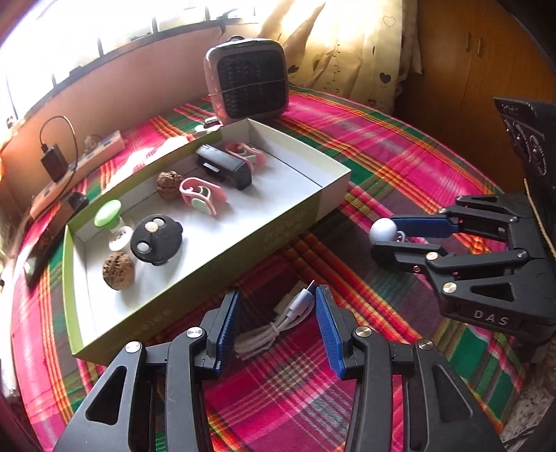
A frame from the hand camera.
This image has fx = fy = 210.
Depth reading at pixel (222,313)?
9.1 cm

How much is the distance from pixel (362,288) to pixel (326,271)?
2.8 cm

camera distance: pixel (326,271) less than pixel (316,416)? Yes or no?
No

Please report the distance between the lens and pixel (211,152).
19.1 cm

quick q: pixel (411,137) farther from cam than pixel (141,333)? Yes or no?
Yes

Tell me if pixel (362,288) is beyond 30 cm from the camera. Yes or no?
No

